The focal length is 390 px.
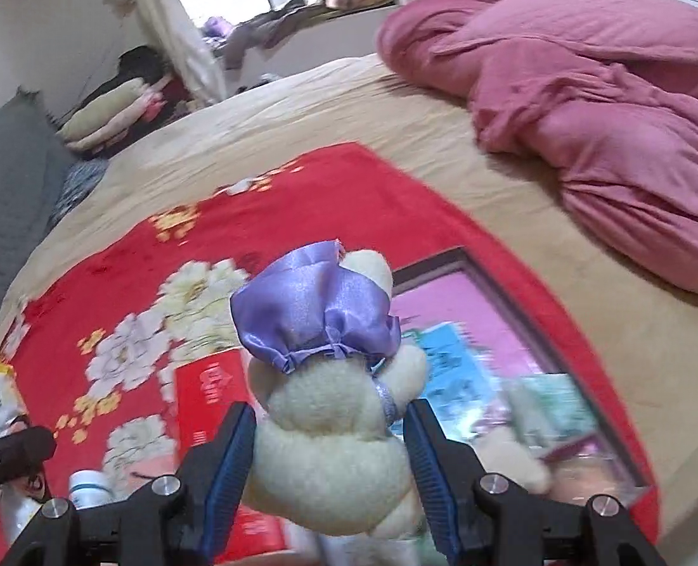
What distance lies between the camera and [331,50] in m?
2.570

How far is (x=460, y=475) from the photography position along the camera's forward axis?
0.078 m

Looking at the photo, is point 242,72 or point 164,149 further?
point 242,72

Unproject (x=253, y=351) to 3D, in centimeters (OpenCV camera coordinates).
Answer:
(-2.8, 2.0, 11.2)

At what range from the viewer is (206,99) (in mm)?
2115

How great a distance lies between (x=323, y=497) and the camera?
0.323 feet

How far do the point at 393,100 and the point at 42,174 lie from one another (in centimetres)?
140.7

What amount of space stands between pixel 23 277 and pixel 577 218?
1291 mm

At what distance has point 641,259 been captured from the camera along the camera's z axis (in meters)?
0.339

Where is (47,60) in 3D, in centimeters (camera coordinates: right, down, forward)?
(-190.6, -150.1, 163.4)

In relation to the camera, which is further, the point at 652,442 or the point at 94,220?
the point at 94,220

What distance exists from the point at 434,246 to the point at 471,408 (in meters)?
0.221

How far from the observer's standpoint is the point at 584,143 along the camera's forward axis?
15.01 inches

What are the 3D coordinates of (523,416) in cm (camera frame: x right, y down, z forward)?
(11.2, 8.3, 21.9)

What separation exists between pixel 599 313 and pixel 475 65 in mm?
604

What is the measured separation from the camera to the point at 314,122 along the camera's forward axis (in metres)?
0.960

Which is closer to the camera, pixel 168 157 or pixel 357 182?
pixel 357 182

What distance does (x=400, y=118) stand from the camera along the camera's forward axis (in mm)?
835

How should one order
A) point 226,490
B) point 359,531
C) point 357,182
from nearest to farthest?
point 226,490, point 359,531, point 357,182

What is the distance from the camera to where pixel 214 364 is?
29.7 centimetres

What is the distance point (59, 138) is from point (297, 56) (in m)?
1.790

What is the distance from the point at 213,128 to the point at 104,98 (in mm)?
871

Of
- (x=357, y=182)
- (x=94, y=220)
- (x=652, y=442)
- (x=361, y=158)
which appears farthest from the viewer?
(x=94, y=220)
